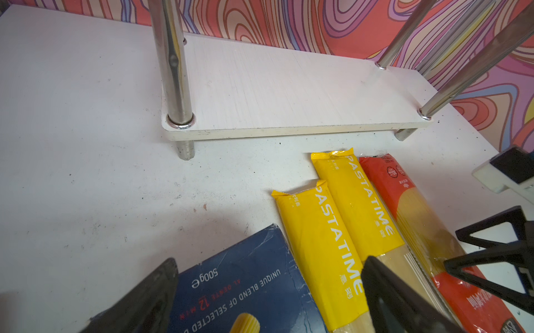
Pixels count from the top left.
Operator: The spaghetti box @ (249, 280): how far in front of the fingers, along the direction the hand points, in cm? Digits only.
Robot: 3.0
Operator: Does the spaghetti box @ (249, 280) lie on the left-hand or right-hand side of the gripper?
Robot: left
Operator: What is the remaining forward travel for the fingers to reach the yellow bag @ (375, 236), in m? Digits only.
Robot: 0.119
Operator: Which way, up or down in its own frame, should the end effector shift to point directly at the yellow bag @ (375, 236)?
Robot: down
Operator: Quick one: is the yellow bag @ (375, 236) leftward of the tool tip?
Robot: no
